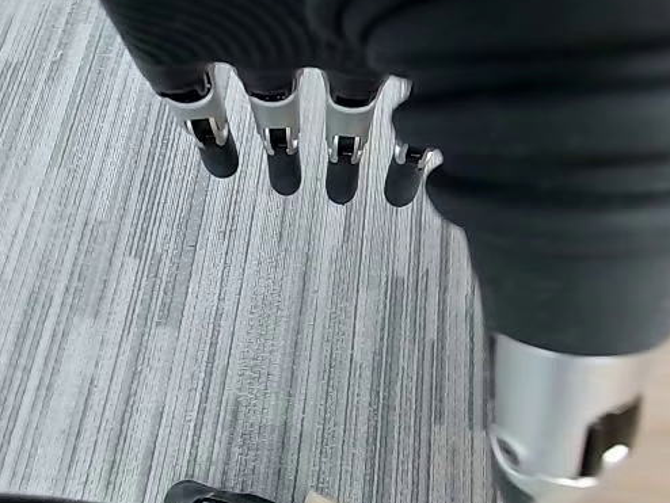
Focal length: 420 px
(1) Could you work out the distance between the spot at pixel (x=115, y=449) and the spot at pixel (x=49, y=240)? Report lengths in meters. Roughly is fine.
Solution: That's roughly 0.31 m.
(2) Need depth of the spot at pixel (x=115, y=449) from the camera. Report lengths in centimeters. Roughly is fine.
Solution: 51 cm.
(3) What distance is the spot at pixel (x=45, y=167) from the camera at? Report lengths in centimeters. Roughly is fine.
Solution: Approximately 62 cm.
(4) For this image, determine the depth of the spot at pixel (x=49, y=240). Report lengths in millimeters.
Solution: About 587 mm.
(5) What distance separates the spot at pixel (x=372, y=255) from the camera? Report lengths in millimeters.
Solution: Estimated at 665 mm.
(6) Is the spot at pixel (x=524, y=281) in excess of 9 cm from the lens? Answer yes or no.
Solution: no
